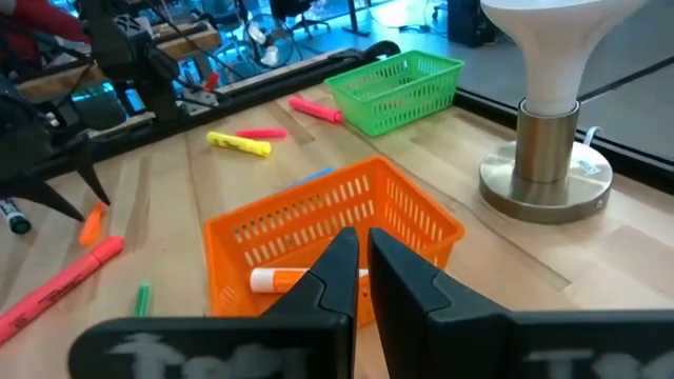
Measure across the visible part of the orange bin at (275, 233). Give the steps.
True size: about 15.4 cm
Opposite edges: (207, 264), (438, 204)
Size in pixels = sqrt((438 - 207)^2 + (264 - 204)^2) = 239 px
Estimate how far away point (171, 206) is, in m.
0.394
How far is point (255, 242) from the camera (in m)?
0.274
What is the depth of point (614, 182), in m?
0.286
